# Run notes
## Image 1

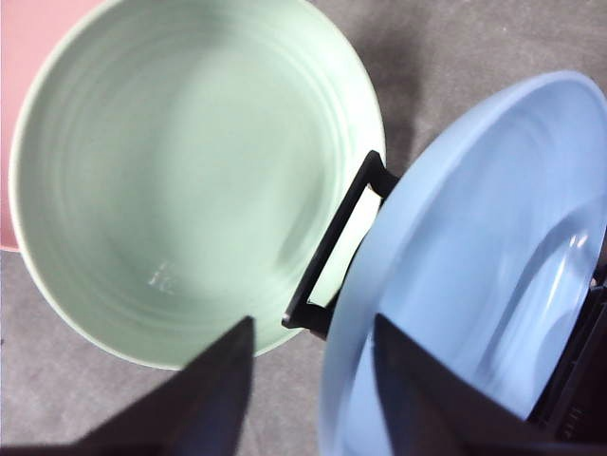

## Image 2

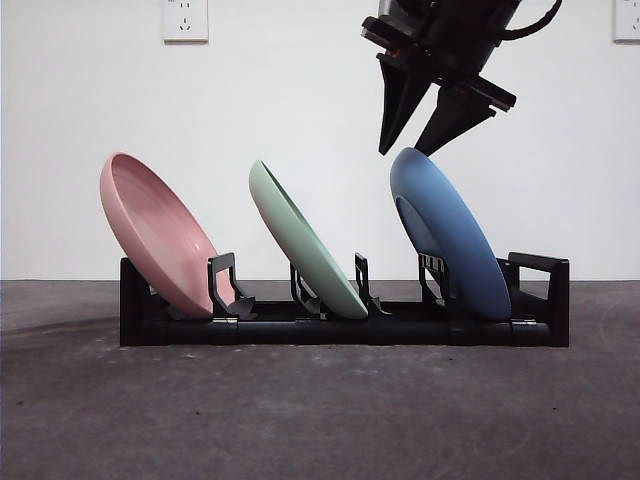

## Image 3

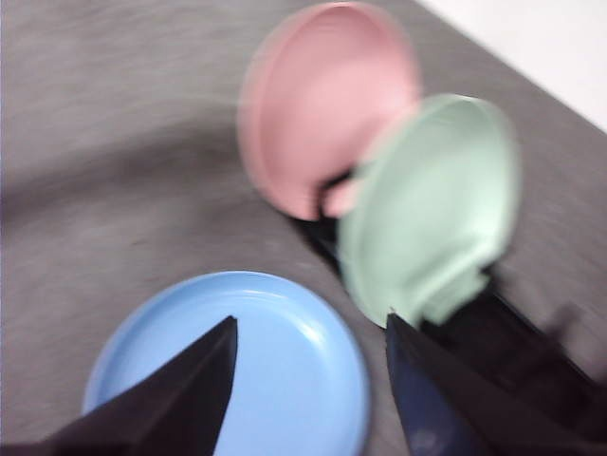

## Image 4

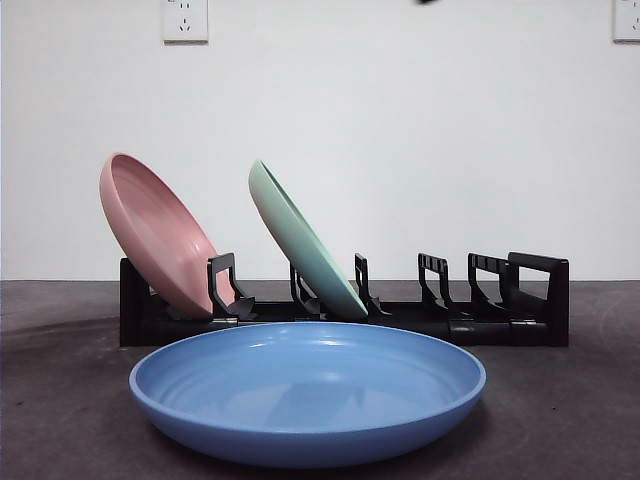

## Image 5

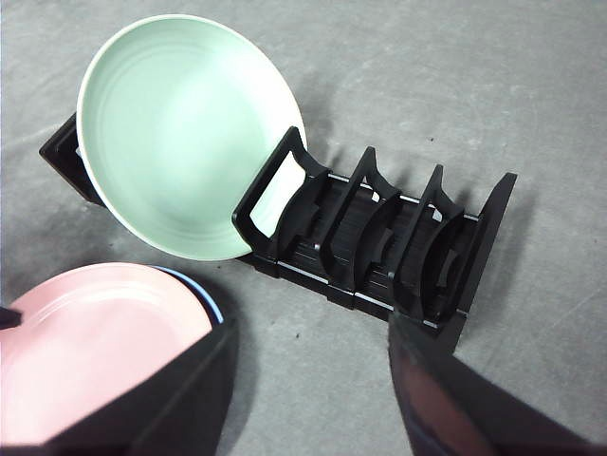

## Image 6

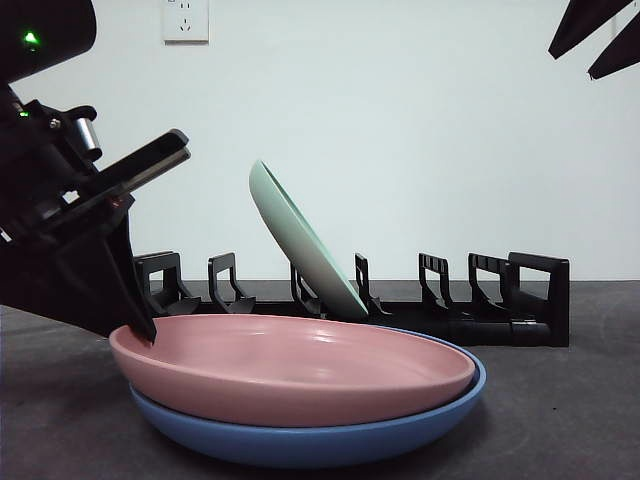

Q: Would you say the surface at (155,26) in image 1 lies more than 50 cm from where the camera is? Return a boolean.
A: False
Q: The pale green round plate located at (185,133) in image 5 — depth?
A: 36.6 cm.
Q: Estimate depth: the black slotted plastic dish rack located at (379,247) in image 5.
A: 36.7 cm.
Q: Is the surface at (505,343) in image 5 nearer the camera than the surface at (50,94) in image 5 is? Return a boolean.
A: True
